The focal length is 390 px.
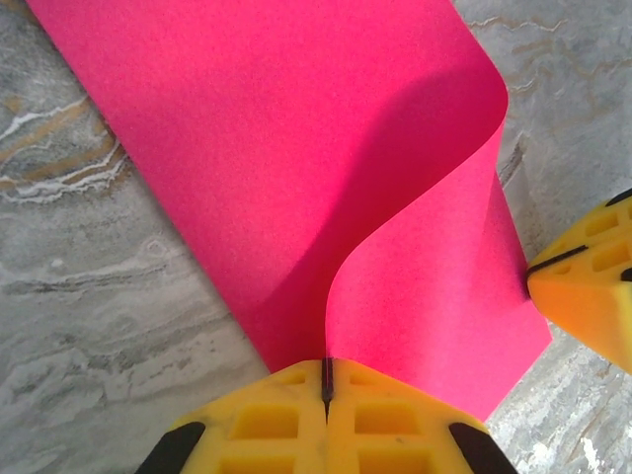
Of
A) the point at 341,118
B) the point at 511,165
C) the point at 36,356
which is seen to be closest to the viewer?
the point at 36,356

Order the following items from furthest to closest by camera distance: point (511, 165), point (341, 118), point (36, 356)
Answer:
1. point (511, 165)
2. point (341, 118)
3. point (36, 356)

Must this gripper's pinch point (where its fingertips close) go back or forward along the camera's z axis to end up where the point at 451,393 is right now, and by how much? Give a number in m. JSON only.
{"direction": "forward", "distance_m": 0.033}

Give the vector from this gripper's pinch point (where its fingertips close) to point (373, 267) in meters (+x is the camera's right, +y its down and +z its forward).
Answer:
(0.013, -0.027, 0.012)

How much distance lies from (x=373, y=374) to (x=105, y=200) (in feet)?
0.209

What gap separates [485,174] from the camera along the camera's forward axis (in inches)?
4.76

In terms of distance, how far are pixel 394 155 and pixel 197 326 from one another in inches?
2.61

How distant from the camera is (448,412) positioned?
0.213 ft

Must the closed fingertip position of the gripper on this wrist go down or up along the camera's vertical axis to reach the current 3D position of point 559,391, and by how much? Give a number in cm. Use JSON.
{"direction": "down", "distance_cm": 2.9}

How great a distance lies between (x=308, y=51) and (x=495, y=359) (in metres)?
0.116

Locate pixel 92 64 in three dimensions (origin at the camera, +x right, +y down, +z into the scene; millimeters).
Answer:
(-42, -31, 70)

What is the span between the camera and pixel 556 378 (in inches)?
6.15

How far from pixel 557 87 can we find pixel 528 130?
0.074 ft

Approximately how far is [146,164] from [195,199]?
0.038ft

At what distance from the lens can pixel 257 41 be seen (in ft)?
0.277

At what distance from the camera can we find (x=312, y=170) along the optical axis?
94 mm

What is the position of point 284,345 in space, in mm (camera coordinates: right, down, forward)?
(-9, 26, 94)

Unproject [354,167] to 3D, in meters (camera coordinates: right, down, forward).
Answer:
(0.009, -0.018, 0.100)

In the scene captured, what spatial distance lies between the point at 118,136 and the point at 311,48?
48 mm

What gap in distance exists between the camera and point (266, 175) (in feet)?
0.289

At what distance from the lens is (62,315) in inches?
2.86

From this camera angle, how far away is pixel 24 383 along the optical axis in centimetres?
7.1

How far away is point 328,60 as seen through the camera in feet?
0.308

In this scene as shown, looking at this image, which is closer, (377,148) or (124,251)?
(124,251)

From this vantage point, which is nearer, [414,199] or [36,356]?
[36,356]

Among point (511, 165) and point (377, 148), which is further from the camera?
point (511, 165)

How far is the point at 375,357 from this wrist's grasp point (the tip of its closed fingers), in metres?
0.020
